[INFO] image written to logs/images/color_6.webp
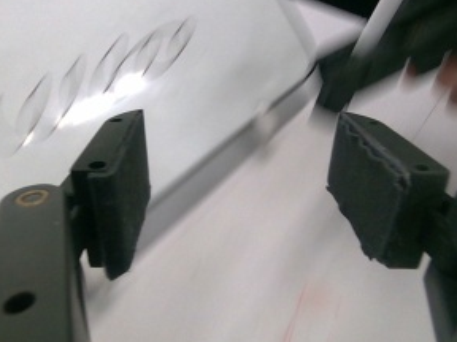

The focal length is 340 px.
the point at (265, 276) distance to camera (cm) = 21.9
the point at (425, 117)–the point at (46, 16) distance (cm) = 34.5
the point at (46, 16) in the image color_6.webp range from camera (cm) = 19.5
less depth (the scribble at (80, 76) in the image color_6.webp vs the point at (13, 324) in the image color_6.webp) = point at (13, 324) in the image color_6.webp
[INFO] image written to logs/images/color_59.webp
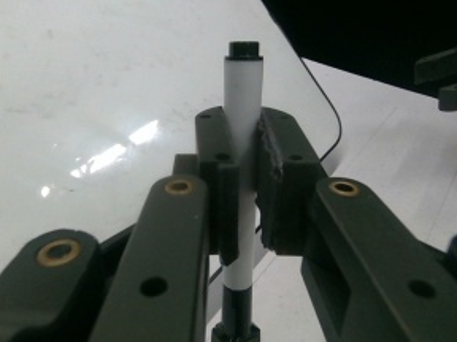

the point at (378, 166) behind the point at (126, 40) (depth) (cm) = 12.4
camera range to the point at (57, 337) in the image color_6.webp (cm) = 4.5
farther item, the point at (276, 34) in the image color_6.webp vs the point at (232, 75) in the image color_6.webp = point at (276, 34) in the image color_6.webp
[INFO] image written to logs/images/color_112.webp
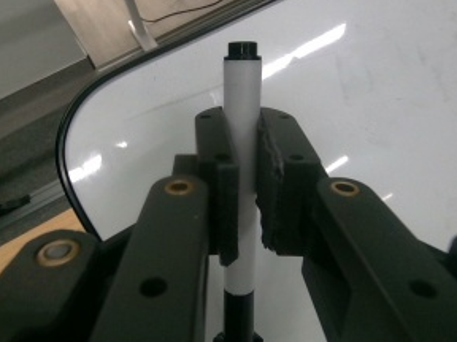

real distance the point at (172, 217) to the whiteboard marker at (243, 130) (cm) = 4.3
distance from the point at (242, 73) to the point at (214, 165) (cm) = 3.1
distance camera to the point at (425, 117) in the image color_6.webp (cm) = 35.2
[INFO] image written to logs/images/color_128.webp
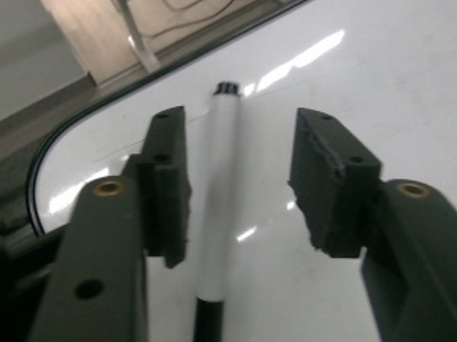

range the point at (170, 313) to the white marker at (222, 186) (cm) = 5.0
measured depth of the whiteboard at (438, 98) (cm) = 14.9
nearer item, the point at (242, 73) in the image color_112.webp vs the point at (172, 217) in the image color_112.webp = point at (172, 217) in the image color_112.webp
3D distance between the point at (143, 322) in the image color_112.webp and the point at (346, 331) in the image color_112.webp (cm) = 3.9
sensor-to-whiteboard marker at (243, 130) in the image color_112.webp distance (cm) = 10.2
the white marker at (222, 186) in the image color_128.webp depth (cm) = 12.3
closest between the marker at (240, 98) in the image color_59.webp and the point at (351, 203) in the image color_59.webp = point at (351, 203) in the image color_59.webp
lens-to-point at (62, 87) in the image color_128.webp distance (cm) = 144.9
